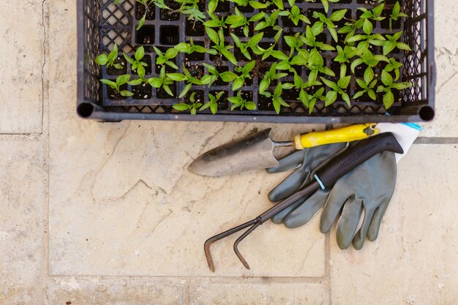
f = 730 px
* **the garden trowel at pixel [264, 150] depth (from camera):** 111.3 cm
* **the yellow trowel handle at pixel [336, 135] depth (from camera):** 109.4 cm
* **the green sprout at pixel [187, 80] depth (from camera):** 104.4 cm
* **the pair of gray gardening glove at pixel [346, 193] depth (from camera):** 112.9 cm
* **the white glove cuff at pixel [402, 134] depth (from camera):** 112.1 cm
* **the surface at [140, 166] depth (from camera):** 115.1 cm
